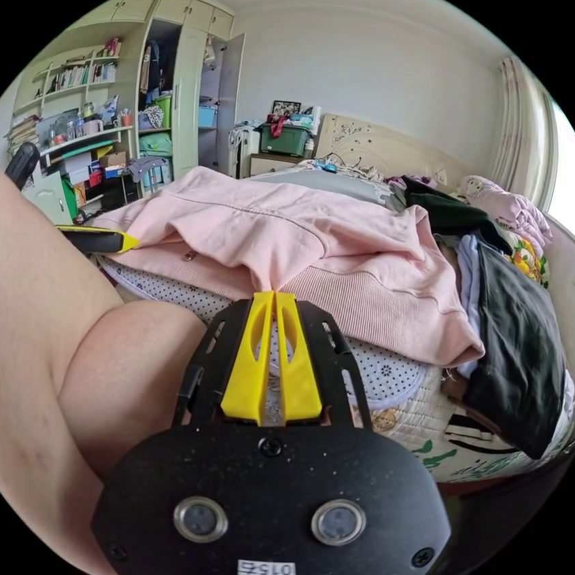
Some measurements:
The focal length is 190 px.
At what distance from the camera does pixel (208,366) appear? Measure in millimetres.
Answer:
About 70 mm
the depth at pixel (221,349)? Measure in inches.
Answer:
About 3.0 in
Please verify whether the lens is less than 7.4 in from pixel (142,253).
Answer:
No
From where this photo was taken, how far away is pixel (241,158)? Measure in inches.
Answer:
About 82.2 in
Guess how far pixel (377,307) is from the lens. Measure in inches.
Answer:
About 8.0 in
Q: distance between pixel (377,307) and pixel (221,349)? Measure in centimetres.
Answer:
About 18.0 cm
